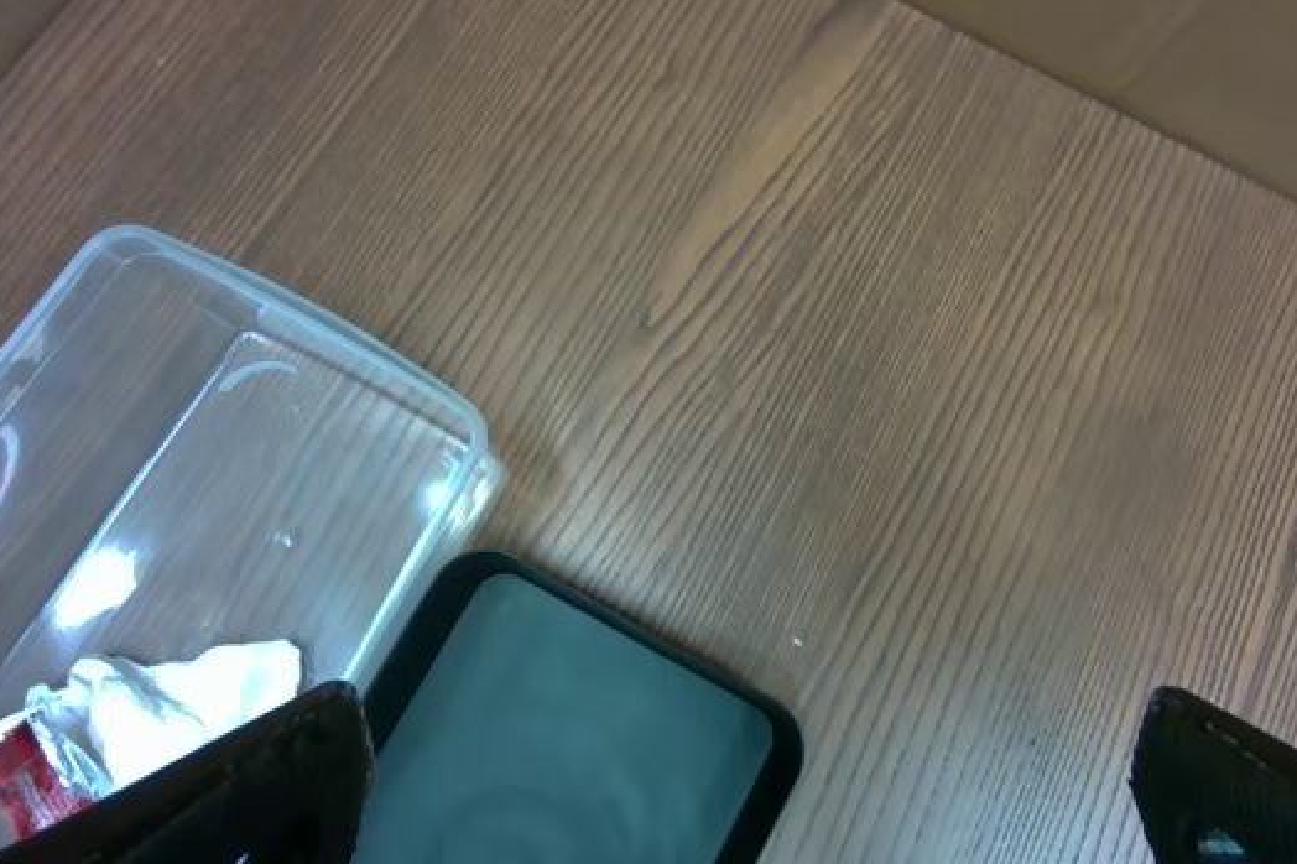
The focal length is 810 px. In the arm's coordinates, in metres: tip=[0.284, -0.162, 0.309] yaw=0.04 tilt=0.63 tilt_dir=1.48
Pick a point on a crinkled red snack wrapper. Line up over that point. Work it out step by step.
Crinkled red snack wrapper: at (30, 771)
Where the gripper would land: (691, 624)
Error right in the image ≈ -0.291 m
Error up in the image ≈ -0.064 m
Image right, in the arm's axes = (cos(yaw), sin(yaw)) = (cos(0.04), sin(0.04)) = (0.999, 0.040)
Image up, in the arm's axes = (-sin(yaw), cos(yaw)) = (-0.040, 0.999)
Move = error right * image right + error up * image up = -0.291 * (0.999, 0.040) + (-0.064) * (-0.040, 0.999) = (-0.288, -0.076) m
New position = tip + move = (0.284, -0.162) + (-0.288, -0.076) = (-0.004, -0.238) m
Length of the move = sqrt((-0.288)^2 + (-0.076)^2) = 0.298 m
Lined up before the move (within 0.02 m)? 0.298 >= 0.02, so no
